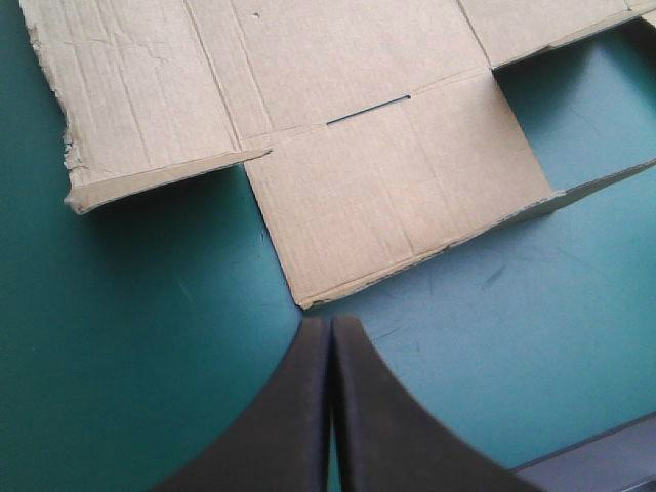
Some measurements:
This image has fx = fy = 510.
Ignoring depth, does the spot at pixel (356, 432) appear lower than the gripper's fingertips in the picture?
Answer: Yes.
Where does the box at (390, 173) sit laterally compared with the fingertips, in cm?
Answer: Right: 4.1 cm.
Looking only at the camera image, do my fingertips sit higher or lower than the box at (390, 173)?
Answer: Lower.
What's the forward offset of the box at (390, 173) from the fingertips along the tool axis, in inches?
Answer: 8.0 in.
